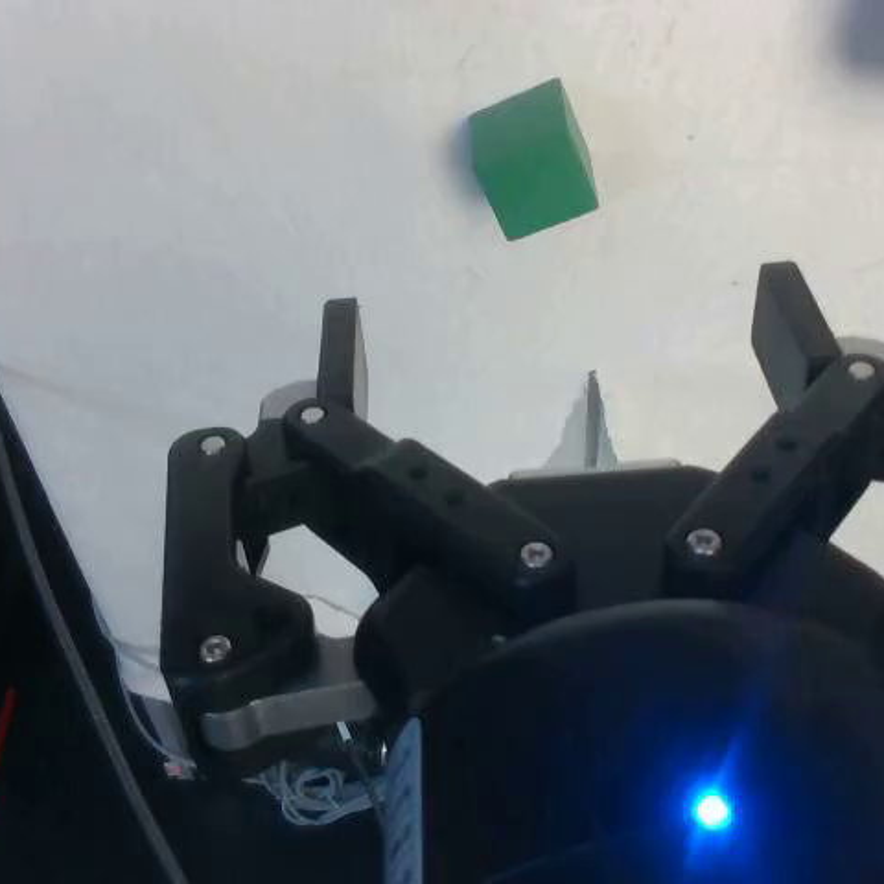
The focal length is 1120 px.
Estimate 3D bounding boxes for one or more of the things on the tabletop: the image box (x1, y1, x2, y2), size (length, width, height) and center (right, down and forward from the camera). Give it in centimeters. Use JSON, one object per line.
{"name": "green cube", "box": [470, 79, 599, 239], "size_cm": [5.3, 5.0, 5.2], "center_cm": [4.7, -14.6, 57.0]}

